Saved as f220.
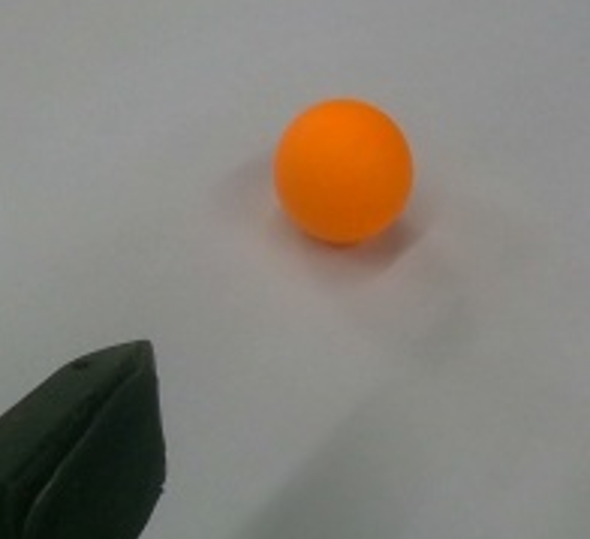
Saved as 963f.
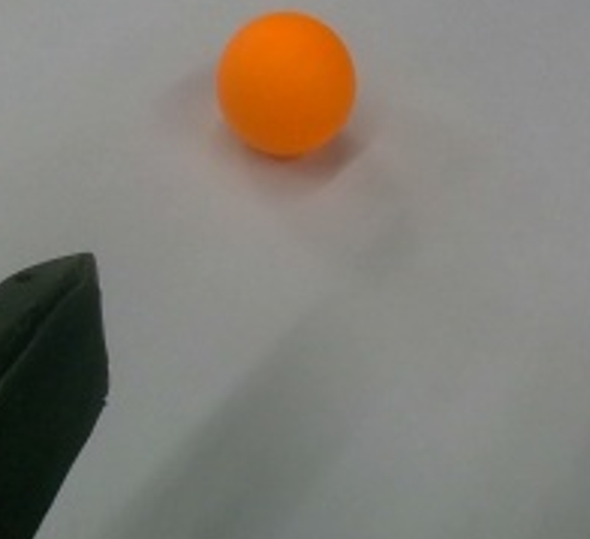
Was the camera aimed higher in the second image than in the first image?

No.

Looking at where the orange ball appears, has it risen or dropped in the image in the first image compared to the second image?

Dropped.

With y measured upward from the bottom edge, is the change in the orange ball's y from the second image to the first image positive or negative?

Negative.

